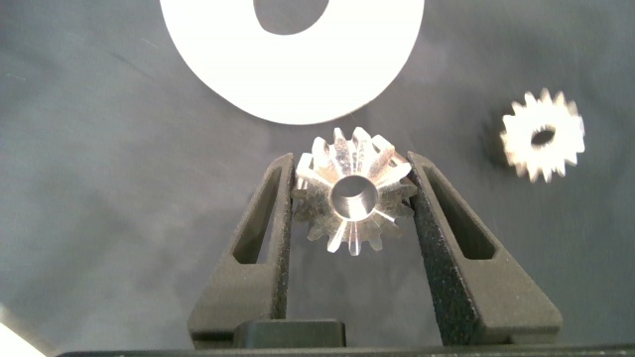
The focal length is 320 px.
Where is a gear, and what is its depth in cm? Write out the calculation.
Pixel: (548, 117)
Edges: (532, 95), (553, 170)
Apparent size = √((553 − 532)² + (170 − 95)²) = 78 px
Actual size ≈ 4.2 cm
Depth = focal length × actual size ÷ apparent size = 320 × 4.2 ÷ 78 = 17.2 cm
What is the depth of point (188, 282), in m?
0.219
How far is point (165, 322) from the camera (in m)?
0.226
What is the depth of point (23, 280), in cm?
22.3
